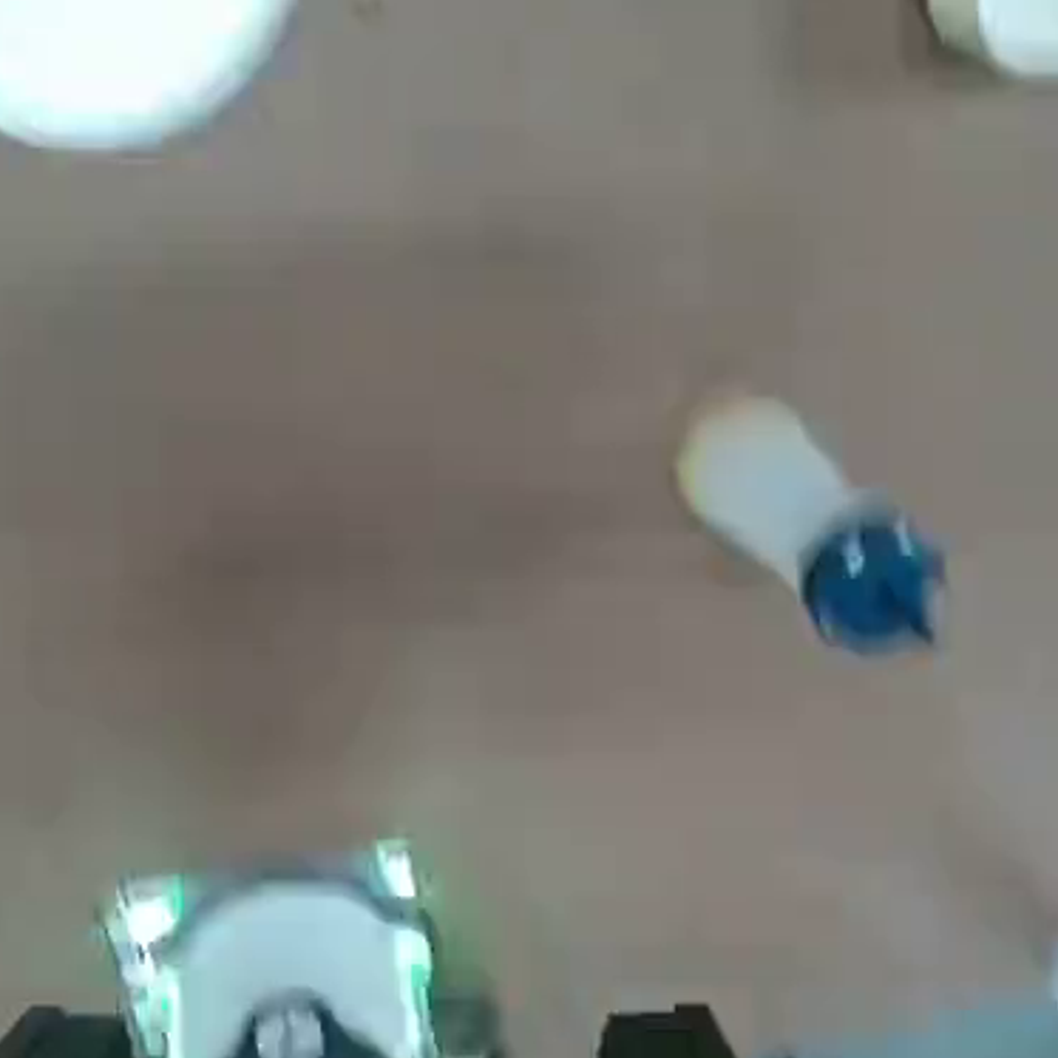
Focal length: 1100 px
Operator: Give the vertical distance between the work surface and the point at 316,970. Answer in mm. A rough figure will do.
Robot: 75 millimeters.
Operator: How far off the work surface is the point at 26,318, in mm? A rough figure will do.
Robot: 0 millimeters.
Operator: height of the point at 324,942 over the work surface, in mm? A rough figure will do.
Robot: 51 millimeters.
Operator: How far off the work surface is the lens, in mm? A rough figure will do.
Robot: 533 millimeters.
